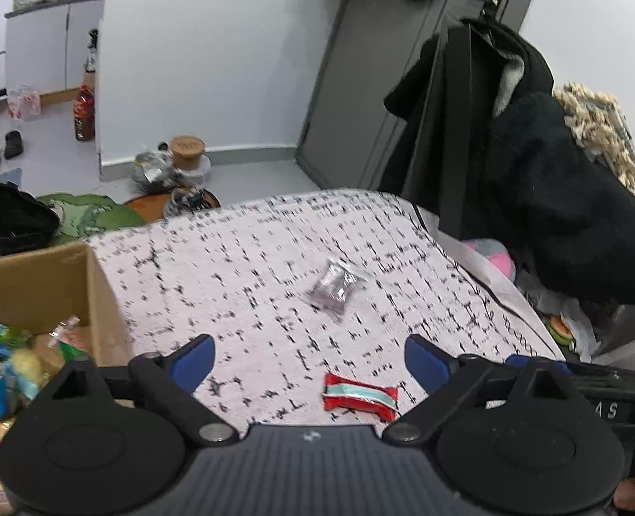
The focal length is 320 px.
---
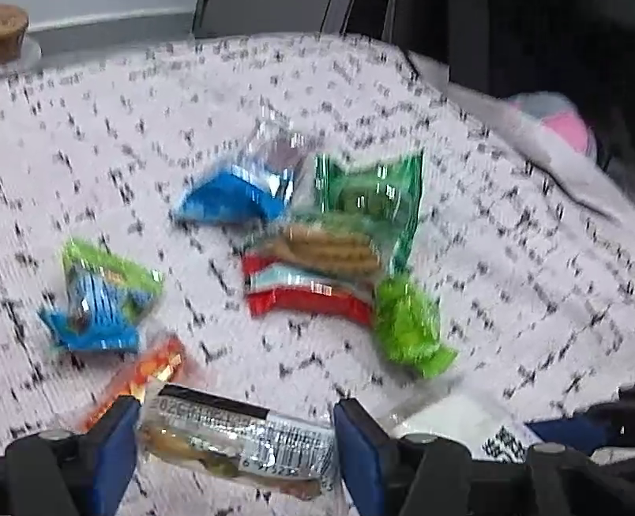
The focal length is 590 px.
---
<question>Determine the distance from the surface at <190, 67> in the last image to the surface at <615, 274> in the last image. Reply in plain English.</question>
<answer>Roughly 13.3 in in a straight line.</answer>
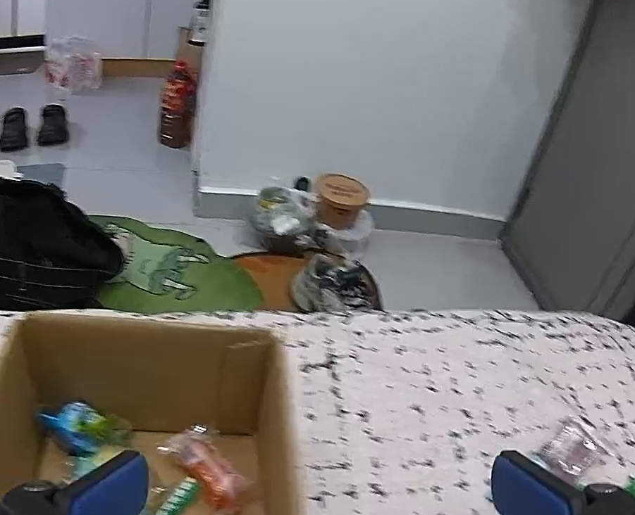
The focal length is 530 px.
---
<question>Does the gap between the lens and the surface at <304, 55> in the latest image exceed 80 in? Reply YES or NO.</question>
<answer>NO.</answer>
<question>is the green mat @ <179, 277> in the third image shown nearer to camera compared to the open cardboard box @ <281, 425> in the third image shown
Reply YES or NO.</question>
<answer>NO.</answer>
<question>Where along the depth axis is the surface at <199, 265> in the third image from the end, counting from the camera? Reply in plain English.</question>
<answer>About 12.4 in.</answer>
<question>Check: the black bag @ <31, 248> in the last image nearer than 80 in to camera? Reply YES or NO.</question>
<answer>YES.</answer>
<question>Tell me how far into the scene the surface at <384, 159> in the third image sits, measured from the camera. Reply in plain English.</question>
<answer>About 54.7 in from the camera.</answer>
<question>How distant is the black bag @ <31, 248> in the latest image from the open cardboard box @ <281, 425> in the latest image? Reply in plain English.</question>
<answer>About 32.8 in, straight-line.</answer>
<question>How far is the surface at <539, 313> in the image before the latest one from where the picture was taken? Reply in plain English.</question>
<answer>Roughly 12.5 in from the viewpoint.</answer>
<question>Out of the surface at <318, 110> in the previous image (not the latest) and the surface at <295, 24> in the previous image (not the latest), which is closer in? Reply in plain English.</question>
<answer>The surface at <318, 110> in the previous image (not the latest), I think.</answer>
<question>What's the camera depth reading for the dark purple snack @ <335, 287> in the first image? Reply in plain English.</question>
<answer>12.3 in or so.</answer>
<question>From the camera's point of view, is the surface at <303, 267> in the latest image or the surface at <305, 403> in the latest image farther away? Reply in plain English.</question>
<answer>It would be the surface at <303, 267> in the latest image.</answer>
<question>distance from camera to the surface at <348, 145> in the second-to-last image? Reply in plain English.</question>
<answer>15.6 in.</answer>
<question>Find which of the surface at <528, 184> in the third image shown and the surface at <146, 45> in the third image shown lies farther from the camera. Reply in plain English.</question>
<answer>The surface at <146, 45> in the third image shown, I'd say.</answer>
